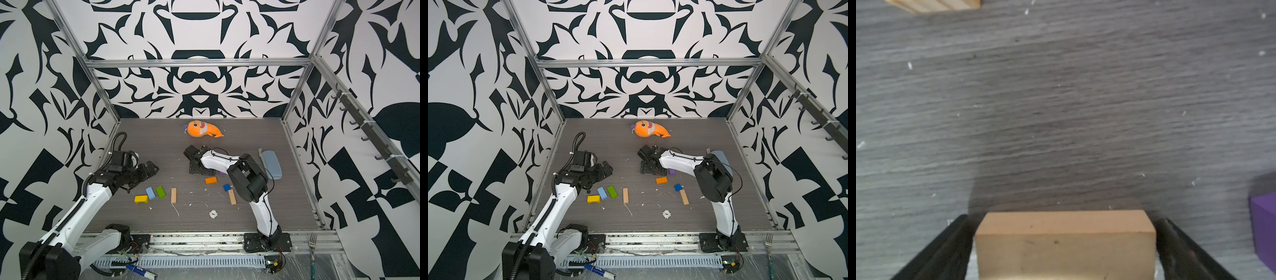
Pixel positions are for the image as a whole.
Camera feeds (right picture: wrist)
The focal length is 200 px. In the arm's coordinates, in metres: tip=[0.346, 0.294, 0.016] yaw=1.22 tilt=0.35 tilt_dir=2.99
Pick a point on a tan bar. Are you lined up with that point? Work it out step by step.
Tan bar: at (1065, 248)
Going straight down, the gripper lands at: (1064, 228)
Offset right in the picture ≈ 0.001 m
Offset up in the picture ≈ 0.000 m
Picture right, in the arm's axes = (cos(yaw), sin(yaw)) = (cos(1.22), sin(1.22)) = (0.344, 0.939)
Picture up, in the arm's axes = (-sin(yaw), cos(yaw)) = (-0.939, 0.344)
Move = offset right × picture right + offset up × picture up = 0.001 × (0.344, 0.939) + 0.000 × (-0.939, 0.344) = (0.000, 0.001) m
Target = tip + move = (0.346, 0.294) + (0.000, 0.001) = (0.346, 0.295) m
Distance to move = √(0.000² + 0.001²) = 0.001 m
Lined up (within 0.02 m)? 0.001 < 0.02, so yes
